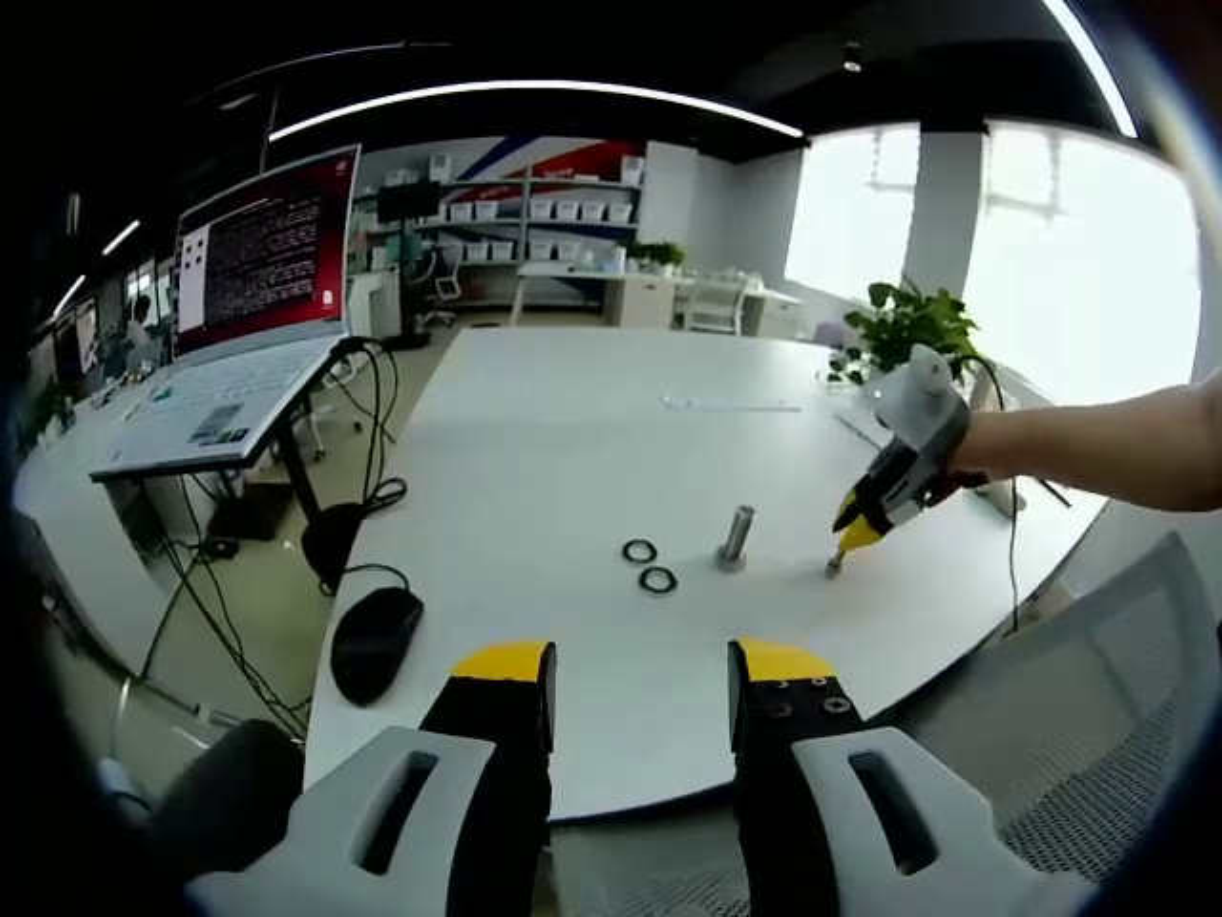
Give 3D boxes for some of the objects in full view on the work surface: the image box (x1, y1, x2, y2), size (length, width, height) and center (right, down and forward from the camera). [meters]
1. black computer mouse: [330, 586, 424, 707], [0.099, 0.058, 0.028], [-0.187, 0.143, 0.254] m

